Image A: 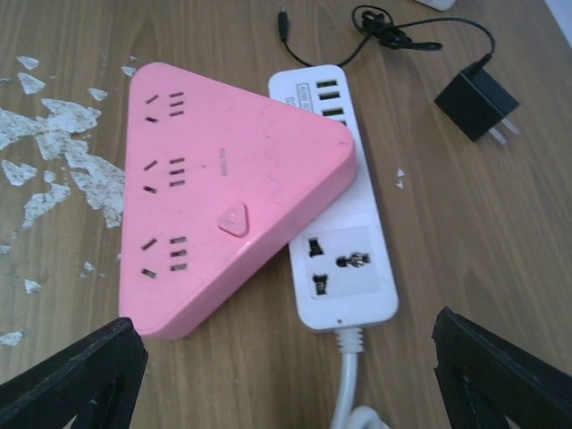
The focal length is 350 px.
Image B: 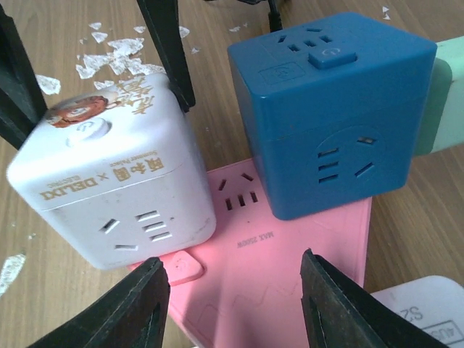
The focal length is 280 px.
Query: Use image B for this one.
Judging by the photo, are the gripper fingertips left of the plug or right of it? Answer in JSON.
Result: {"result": "left"}
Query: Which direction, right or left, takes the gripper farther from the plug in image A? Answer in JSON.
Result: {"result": "left"}
